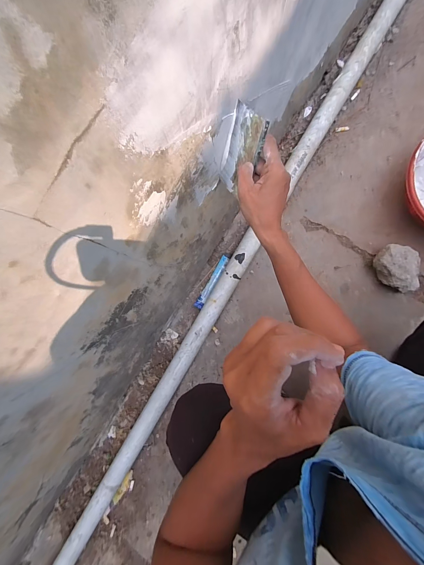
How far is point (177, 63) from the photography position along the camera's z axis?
0.246m

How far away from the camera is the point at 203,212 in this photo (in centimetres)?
47.8

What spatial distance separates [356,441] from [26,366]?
0.366 metres

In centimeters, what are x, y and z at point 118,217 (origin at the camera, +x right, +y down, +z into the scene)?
(-10.6, -7.4, 29.1)

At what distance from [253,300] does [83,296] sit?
0.440 metres

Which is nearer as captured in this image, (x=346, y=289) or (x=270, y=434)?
(x=270, y=434)

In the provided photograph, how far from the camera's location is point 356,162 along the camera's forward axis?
0.646 meters

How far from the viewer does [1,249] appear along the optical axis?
0.203 m

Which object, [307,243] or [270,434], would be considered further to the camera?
[307,243]

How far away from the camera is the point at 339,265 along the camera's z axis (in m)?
0.630

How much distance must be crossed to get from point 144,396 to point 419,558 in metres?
0.647

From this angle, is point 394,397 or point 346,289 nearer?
point 394,397

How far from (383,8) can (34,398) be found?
3.560 ft

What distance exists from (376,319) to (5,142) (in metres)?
0.710

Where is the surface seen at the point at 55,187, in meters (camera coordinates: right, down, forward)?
(-0.128, -0.078, 0.210)

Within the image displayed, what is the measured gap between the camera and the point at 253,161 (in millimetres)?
356

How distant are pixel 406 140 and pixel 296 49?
38.0 centimetres

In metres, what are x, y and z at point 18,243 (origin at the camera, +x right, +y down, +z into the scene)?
(-0.159, -0.032, 0.211)

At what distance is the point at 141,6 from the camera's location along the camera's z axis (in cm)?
19.1

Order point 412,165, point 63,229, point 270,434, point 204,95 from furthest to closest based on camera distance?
point 412,165, point 204,95, point 63,229, point 270,434

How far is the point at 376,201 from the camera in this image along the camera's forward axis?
63.2 cm

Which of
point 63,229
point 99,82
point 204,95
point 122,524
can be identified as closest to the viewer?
point 99,82

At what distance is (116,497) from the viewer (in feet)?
2.305
